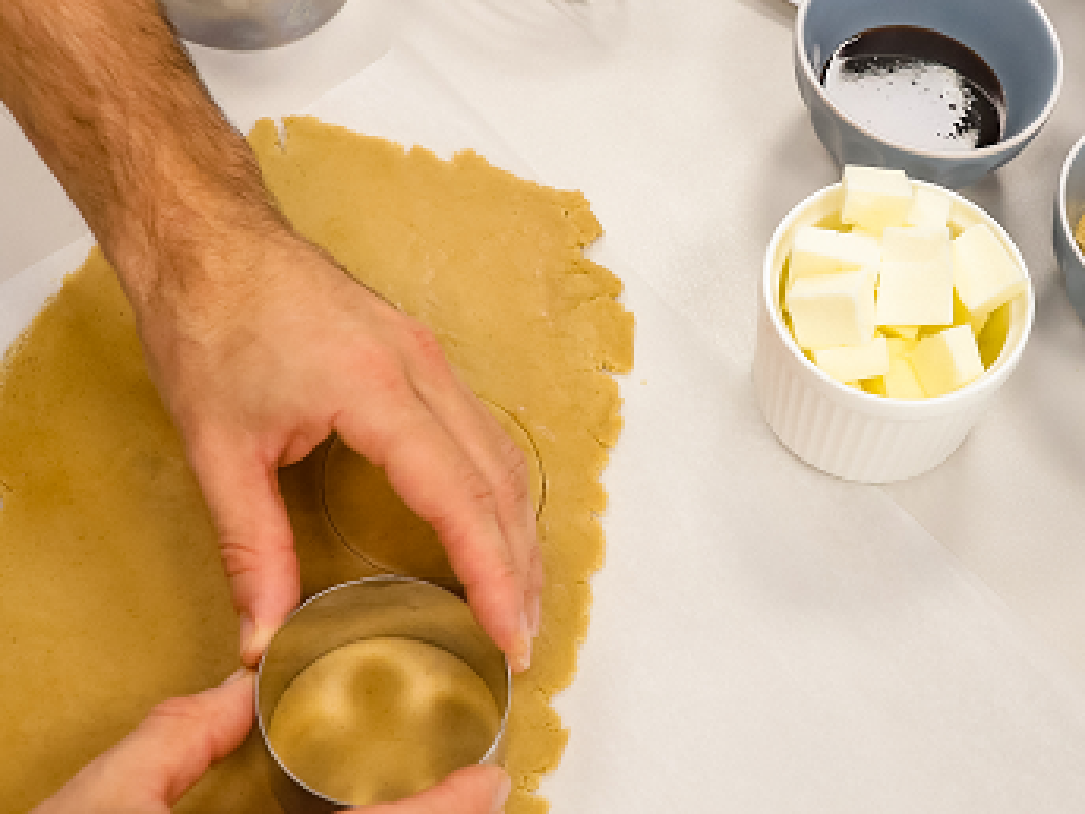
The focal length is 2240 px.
Give the depth of the blue bowl near column 932, row 11 relative to the camera. In m, please. Leave out the unit.

0.772

How far apart, point to point, are the blue bowl near column 932, row 11 and the white ceramic bowl near column 853, row 411 (m)? Leave out the unit.

0.168

Need depth of the white ceramic bowl near column 853, row 411 from the camera. In m, please. Leave out the unit.

0.682

How far away from the viewer does the spot at pixel column 616, row 351 sit (m)? Leave out the unit.

0.732

What is the depth value of the spot at pixel column 219, row 329 (m)? Leave out the unit.

0.646

depth from camera for the spot at pixel column 976, row 487
In m, please. Leave out the unit.

0.727

